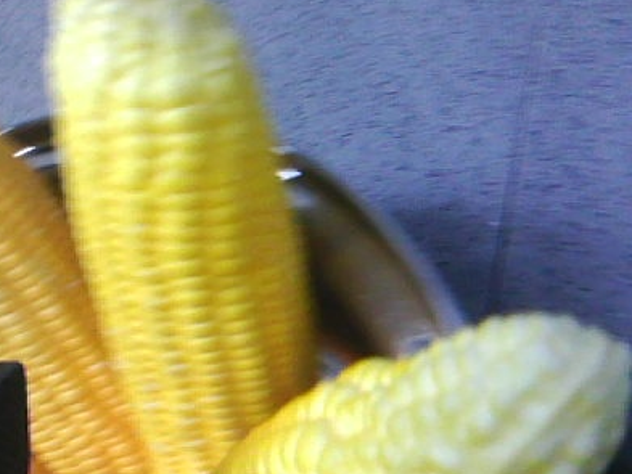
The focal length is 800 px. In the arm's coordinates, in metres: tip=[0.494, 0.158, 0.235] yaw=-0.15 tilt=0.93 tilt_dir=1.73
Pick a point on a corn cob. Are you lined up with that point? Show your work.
Corn cob: pixel (187, 241)
Where the gripper would land if lowered vertically: (271, 427)
Error right in the image ~ -0.020 m
Error up in the image ~ 0.038 m
Image right, in the arm's axes = (cos(yaw), sin(yaw)) = (cos(-0.15), sin(-0.15)) = (0.989, -0.149)
Image up, in the arm's axes = (-sin(yaw), cos(yaw)) = (0.149, 0.989)
Move = error right * image right + error up * image up = -0.020 * (0.989, -0.149) + 0.038 * (0.149, 0.989) = (-0.014, 0.041) m
New position = tip + move = (0.494, 0.158) + (-0.014, 0.041) = (0.480, 0.199) m
Length of the move = sqrt((-0.014)**2 + 0.041**2) = 0.043 m
Lined up (within 0.02 m)? 0.043 >= 0.02, so no
